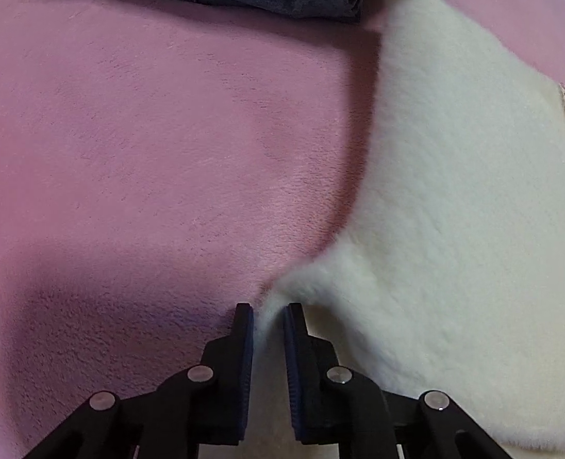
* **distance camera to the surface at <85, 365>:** 3.7 inches.
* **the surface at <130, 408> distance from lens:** 2.4 inches.
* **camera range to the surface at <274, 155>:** 5.2 inches.
